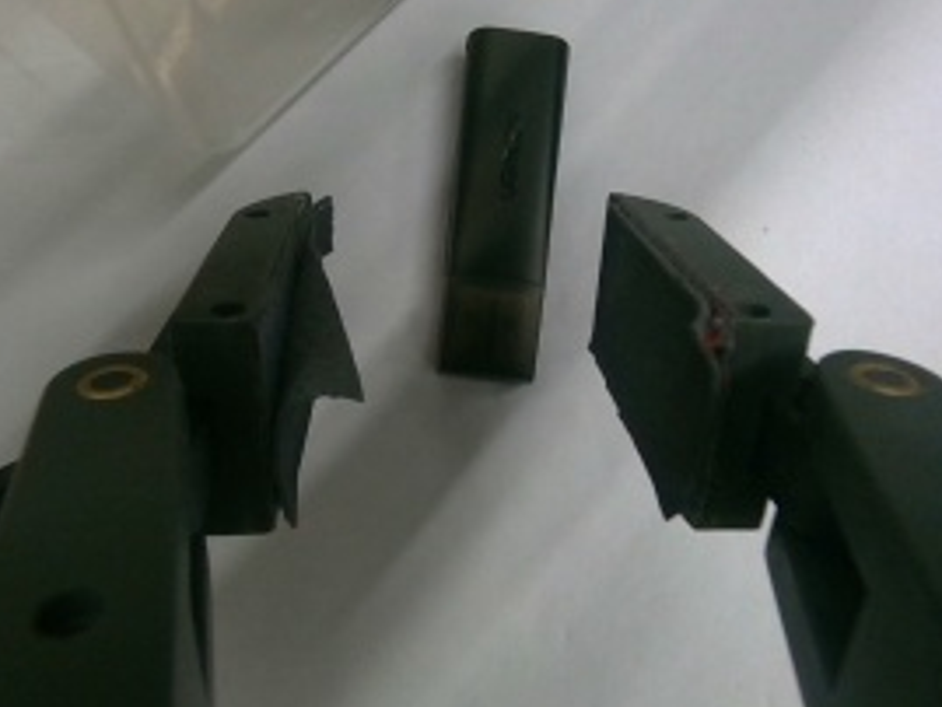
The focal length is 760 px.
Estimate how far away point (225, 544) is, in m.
0.12
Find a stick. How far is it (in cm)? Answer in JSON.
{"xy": [506, 201], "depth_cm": 12.7}
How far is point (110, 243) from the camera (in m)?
0.13
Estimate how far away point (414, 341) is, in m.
0.13
